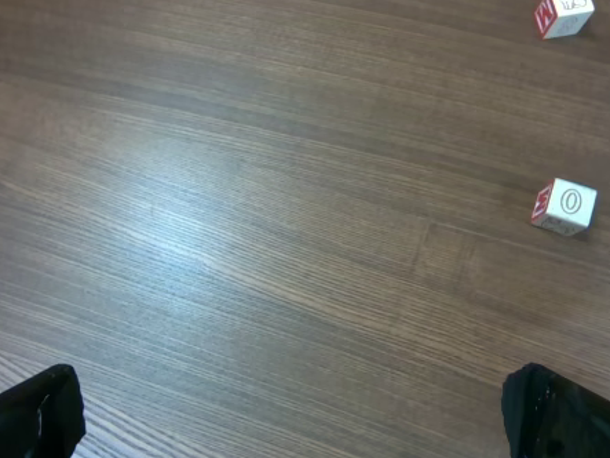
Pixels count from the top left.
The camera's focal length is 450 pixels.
Pixel (142,7) is how far from the camera? Use m.
about 0.444 m

How far is pixel (44,108) from where the picture was taken? Use m.
about 0.418 m

So how far away from us is pixel (581,268) in this picture? Use m.
about 0.341 m

Tell me the distance from the viewpoint to pixel (467,217). Use m.
about 0.359 m

